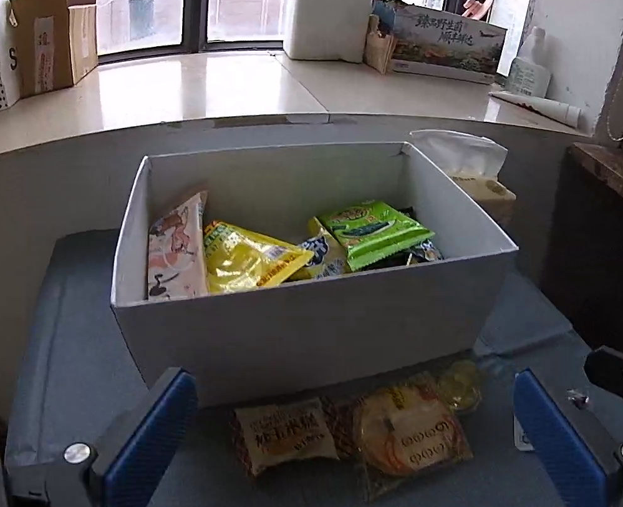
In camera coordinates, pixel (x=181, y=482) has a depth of 226 mm.
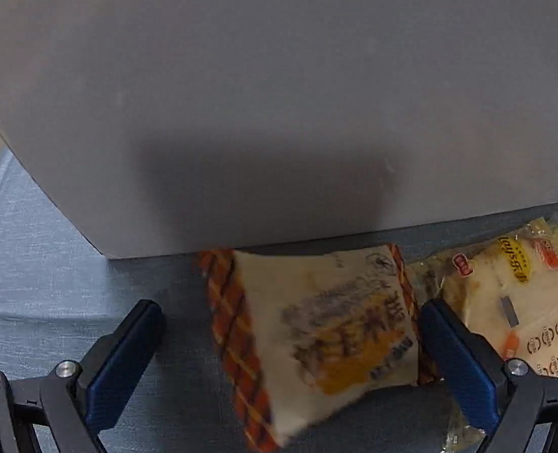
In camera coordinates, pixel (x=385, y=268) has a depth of 105 mm.
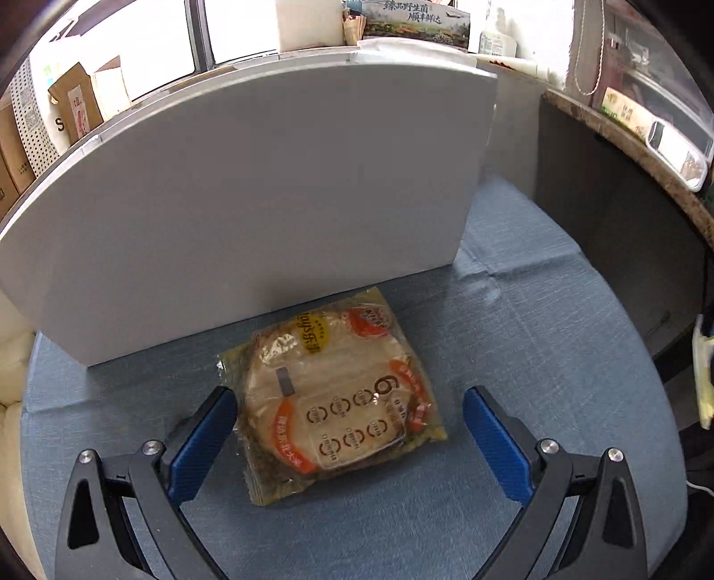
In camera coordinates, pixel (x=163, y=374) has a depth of 132 mm.
